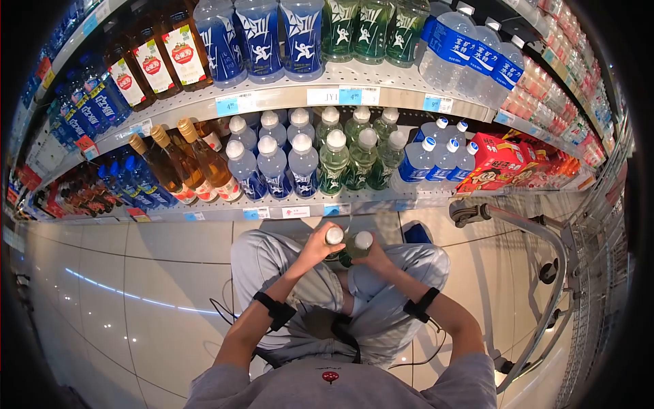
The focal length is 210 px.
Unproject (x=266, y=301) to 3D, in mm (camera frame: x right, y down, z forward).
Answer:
(-109, 187, 371)

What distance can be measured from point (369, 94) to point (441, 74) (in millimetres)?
172

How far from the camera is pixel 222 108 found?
0.338 m

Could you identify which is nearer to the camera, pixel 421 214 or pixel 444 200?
pixel 444 200

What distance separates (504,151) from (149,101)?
0.998 metres

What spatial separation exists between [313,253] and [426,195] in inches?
17.00

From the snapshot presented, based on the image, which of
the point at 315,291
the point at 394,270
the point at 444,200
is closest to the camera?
the point at 394,270

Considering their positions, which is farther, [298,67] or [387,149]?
[387,149]

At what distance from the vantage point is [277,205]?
607mm

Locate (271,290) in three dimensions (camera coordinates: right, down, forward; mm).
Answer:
(-102, 172, 393)

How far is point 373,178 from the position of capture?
566 millimetres

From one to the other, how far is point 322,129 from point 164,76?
0.394 meters

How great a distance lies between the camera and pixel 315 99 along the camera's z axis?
35.4cm

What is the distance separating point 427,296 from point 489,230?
678 millimetres

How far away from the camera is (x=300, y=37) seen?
247mm

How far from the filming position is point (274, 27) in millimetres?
238

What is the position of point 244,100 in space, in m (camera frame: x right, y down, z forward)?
(-0.143, -0.194, 0.335)

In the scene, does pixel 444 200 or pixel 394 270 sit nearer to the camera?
pixel 394 270

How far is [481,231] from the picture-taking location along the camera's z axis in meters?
0.737

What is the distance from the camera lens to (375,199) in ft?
2.027

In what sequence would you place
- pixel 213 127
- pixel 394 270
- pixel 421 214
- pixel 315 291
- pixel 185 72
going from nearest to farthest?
pixel 185 72 < pixel 394 270 < pixel 315 291 < pixel 213 127 < pixel 421 214

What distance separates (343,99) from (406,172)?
27.4 cm

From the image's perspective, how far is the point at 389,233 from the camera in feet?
2.316
